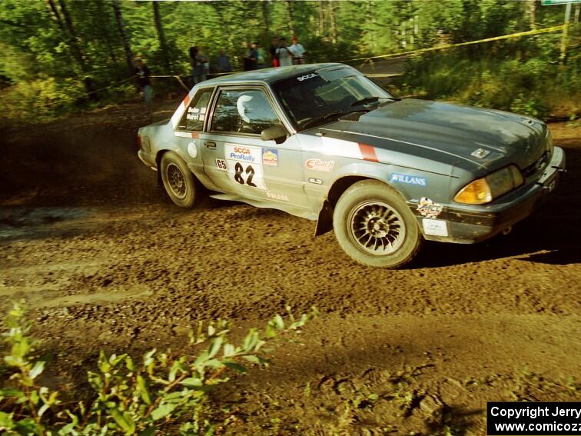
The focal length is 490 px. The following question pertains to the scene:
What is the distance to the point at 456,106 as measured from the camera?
195 inches

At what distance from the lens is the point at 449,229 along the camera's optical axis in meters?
3.85

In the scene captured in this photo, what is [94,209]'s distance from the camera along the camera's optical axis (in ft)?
23.1

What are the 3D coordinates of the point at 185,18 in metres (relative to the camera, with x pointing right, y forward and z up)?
(-5.32, 24.79, 10.11)

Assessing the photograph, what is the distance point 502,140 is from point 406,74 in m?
9.22

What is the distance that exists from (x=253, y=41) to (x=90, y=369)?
65.0ft

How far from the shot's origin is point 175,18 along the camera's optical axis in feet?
80.0

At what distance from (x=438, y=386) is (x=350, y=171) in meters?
1.96

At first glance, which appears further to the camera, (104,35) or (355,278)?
(104,35)

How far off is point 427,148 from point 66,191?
6209 mm

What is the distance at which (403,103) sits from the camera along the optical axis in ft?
16.9

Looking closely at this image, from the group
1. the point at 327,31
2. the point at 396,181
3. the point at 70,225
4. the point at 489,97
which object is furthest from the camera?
the point at 327,31

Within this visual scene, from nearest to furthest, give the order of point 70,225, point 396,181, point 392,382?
point 392,382 → point 396,181 → point 70,225

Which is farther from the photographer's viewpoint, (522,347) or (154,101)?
(154,101)

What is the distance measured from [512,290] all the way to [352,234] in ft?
4.60

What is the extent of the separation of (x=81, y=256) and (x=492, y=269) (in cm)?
427

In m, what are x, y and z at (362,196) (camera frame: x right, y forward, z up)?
(0.63, 4.21, 0.19)

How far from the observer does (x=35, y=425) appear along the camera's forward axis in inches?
82.8

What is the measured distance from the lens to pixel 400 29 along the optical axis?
2403 cm

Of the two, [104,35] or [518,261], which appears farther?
[104,35]

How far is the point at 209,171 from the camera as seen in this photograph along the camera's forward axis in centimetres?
568

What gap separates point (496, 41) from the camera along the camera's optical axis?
40.7 ft

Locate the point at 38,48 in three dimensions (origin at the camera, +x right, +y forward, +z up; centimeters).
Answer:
(-837, 1632, 563)
